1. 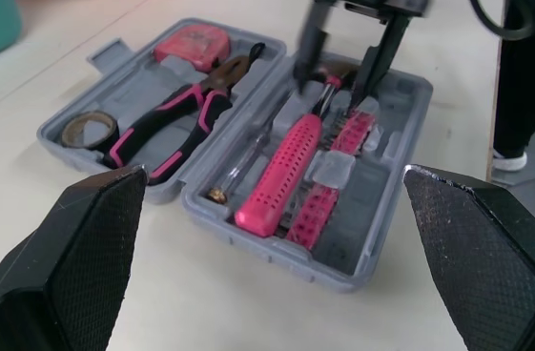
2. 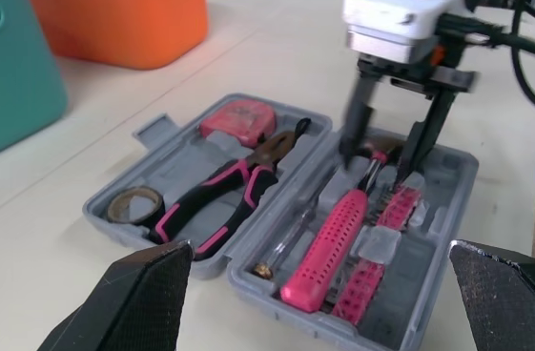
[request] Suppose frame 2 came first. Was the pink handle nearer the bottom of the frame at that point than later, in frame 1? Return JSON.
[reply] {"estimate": "yes"}
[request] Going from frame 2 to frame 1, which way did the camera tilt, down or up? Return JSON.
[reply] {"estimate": "down"}
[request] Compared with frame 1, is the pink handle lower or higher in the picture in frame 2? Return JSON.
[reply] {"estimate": "lower"}
